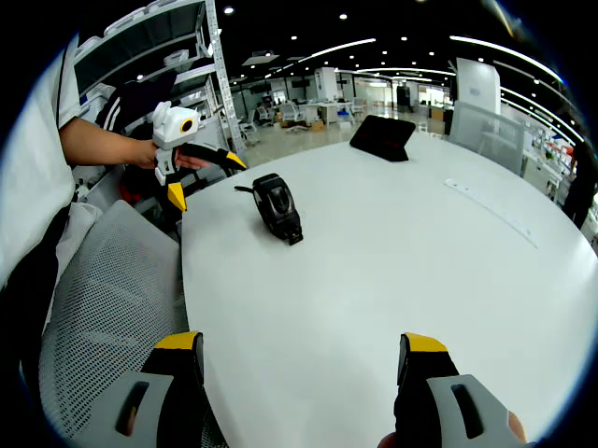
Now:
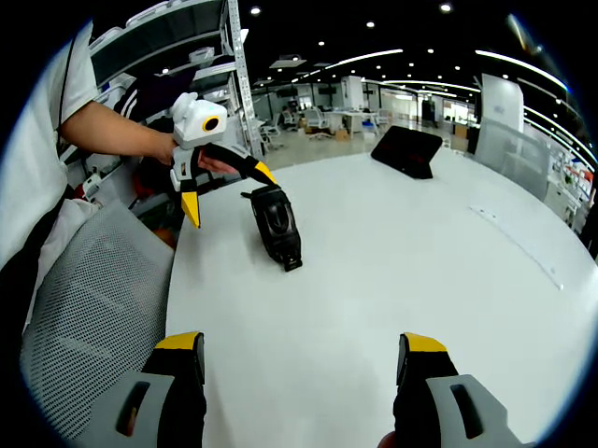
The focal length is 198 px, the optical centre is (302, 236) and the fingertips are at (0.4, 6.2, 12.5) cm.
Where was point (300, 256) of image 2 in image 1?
[301, 231]
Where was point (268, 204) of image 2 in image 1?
[271, 189]
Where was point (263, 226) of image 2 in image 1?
[266, 209]
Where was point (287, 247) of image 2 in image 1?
[289, 225]
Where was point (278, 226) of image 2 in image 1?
[281, 207]
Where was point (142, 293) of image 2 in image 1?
[156, 284]
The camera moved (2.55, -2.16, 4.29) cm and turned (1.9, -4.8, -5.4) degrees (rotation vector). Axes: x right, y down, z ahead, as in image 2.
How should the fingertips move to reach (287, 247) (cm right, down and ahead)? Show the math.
Same point in image 1: (289, 225)
Lens distortion: small
Corrected for the turn = (289, 225) rotated by (-1.9, 4.8, 5.4) degrees = (306, 231)
Disparity in x = 306 − 287 = 19 px
Pixels from centre = 306 − 302 = 4 px
Depth = (focal length × move right − pixels from centre × move ahead) ÷ disparity = (198 × 2.55 − 4 × 4.29) ÷ 19 = (504.9 − 17.16) ÷ 19 = 487.74 ÷ 19 = 25.7 cm
Right of the camera = (x − centre x) × depth ÷ focal length = (287 − 302) × 25.7 ÷ 198 = -1.9 cm
Down from the camera = (y − centre y) × depth ÷ focal length = (247 − 236) × 25.7 ÷ 198 = 1.4 cm
Offset = (right, down, depth) − fingertips = (-1.9, 1.4, 25.7) − (0.4, 6.2, 12.5) = (-2.3, -4.8, 13.2) cm
Is that point where the fingertips would close? no
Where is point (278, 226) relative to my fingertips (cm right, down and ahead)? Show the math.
Same point in image 1: (281, 207)
Lens distortion: small
Corrected for the turn = (281, 207) rotated by (-1.9, 4.8, 5.4) degrees = (300, 213)
Disparity in x = 300 − 278 = 22 px
Pixels from centre = 300 − 302 = -2 px
Depth = (focal length × move right − pixels from centre × move ahead) ÷ disparity = (198 × 2.55 − (-2) × 4.29) ÷ 22 = (504.9 − (-8.58)) ÷ 22 = 513.48 ÷ 22 = 23.3 cm
Right of the camera = (x − centre x) × depth ÷ focal length = (278 − 302) × 23.3 ÷ 198 = -2.8 cm
Down from the camera = (y − centre y) × depth ÷ focal length = (226 − 236) × 23.3 ÷ 198 = -1.2 cm
Offset = (right, down, depth) − fingertips = (-2.8, -1.2, 23.3) − (0.4, 6.2, 12.5) = (-3.2, -7.4, 10.8) cm
Is that point where the fingertips would close? no
